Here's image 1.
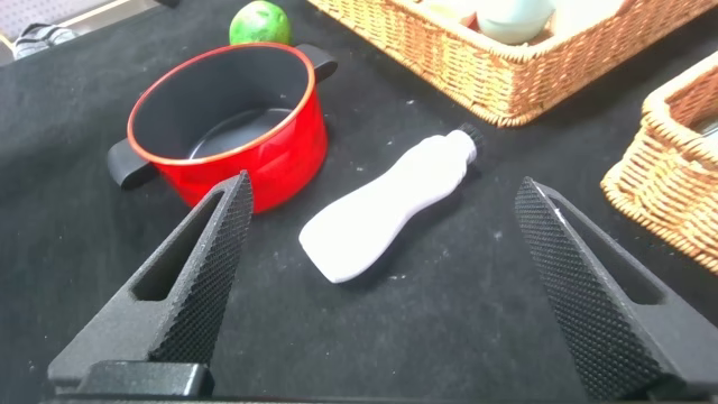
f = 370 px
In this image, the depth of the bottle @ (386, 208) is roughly 24 centimeters.
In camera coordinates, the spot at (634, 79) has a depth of 31 centimeters.
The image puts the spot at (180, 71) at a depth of 31 centimeters.
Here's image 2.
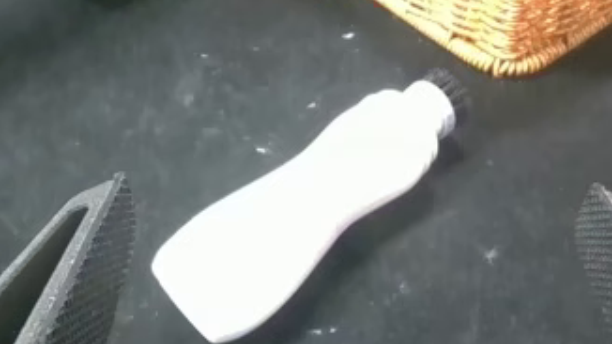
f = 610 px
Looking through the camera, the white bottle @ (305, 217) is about 23 centimeters away.
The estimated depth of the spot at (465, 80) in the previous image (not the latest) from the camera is 31 centimeters.
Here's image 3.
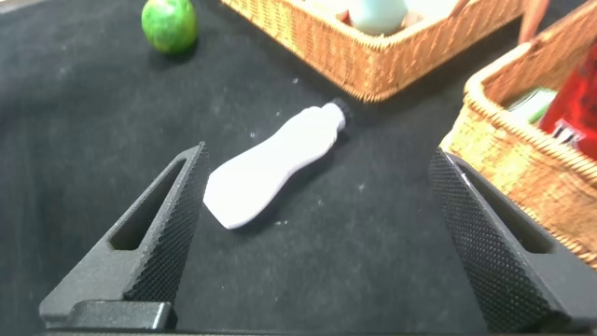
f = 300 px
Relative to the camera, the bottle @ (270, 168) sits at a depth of 24 centimeters.
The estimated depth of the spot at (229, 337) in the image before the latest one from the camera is 22 centimeters.
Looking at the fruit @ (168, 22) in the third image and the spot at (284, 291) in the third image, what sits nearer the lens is the spot at (284, 291) in the third image.
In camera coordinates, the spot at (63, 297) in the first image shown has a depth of 27 centimeters.
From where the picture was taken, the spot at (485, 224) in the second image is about 25 centimeters away.
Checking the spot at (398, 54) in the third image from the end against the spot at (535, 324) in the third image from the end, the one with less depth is the spot at (535, 324) in the third image from the end.
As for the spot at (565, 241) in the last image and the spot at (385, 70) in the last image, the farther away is the spot at (385, 70) in the last image.
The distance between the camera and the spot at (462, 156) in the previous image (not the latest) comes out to 28 centimeters.
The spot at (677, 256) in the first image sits 22 centimeters from the camera.
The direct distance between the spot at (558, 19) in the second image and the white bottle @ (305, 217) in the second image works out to 16 centimeters.
